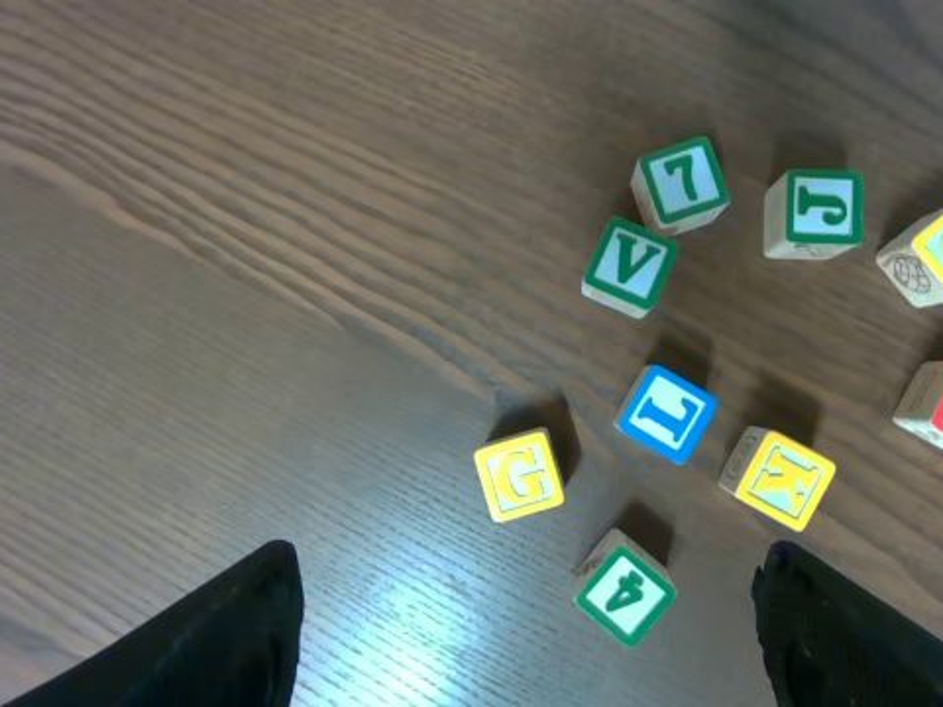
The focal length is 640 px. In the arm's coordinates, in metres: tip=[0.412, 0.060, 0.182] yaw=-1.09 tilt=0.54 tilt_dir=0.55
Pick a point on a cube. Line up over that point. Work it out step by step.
Cube: pixel (678, 177)
Spot straight below the gripper: (535, 470)
Offset right in the image: about 0.057 m
Offset up in the image: about 0.118 m
Image right, in the arm's axes = (cos(yaw), sin(yaw)) = (cos(-1.09), sin(-1.09)) = (0.462, -0.887)
Image up, in the arm's axes = (-sin(yaw), cos(yaw)) = (0.887, 0.462)
Move = offset right * image right + offset up * image up = 0.057 * (0.462, -0.887) + 0.118 * (0.887, 0.462) = (0.131, 0.004) m
Goal = tip + move = (0.412, 0.060) + (0.131, 0.004) = (0.543, 0.064) m
Distance to move = sqrt(0.131^2 + 0.004^2) = 0.131 m
Lined up to begin with (within 0.02 m)? 0.131 >= 0.02, so no
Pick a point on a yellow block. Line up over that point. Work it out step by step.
Yellow block: pixel (515, 464)
Spot straight below the gripper: (535, 470)
Offset right in the image: about -0.008 m
Offset up in the image: about 0.003 m
Image right, in the arm's axes = (cos(yaw), sin(yaw)) = (cos(-1.09), sin(-1.09)) = (0.462, -0.887)
Image up, in the arm's axes = (-sin(yaw), cos(yaw)) = (0.887, 0.462)
Move = offset right * image right + offset up * image up = -0.008 * (0.462, -0.887) + 0.003 * (0.887, 0.462) = (-0.001, 0.008) m
Goal = tip + move = (0.412, 0.060) + (-0.001, 0.008) = (0.411, 0.068) m
Distance to move = sqrt((-0.001)^2 + 0.008^2) = 0.008 m
Lined up to begin with (within 0.02 m)? 0.008 < 0.02, so yes
